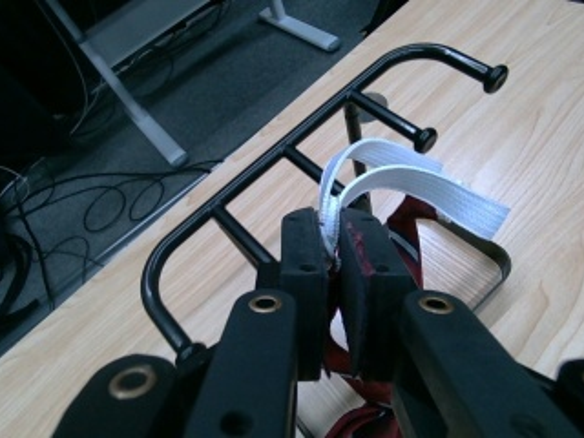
<question>please estimate depth for the spot at pixel (311, 192)
I need it in m. Tell me briefly.</question>
<answer>Depth: 0.411 m.</answer>
<question>What is the Euclidean distance between the spot at pixel (431, 17) and the spot at pixel (466, 95)? I need it in m. Tell me briefly.</question>
<answer>Roughly 0.148 m in a straight line.</answer>
<question>Of the spot at pixel (208, 276) and the spot at pixel (117, 108), is the latter farther from the camera? Write 1 for yes and 0 for no.</question>
<answer>1</answer>
<question>the depth at the spot at pixel (234, 166)? I need it in m. Tell me briefly.</question>
<answer>Roughly 0.459 m from the viewpoint.</answer>
<question>Farther one, the spot at pixel (24, 119) or the spot at pixel (431, 17)? Tell me briefly.</question>
<answer>That's the spot at pixel (24, 119).</answer>
<question>Kindly provide the distance between the spot at pixel (24, 119) and the spot at pixel (311, 192). I need it in m. Tell me briefly.</question>
<answer>Approximately 1.309 m.</answer>
<question>Check: the spot at pixel (466, 95) nearer than 0.6 m to camera? Write 1 for yes and 0 for no.</question>
<answer>1</answer>
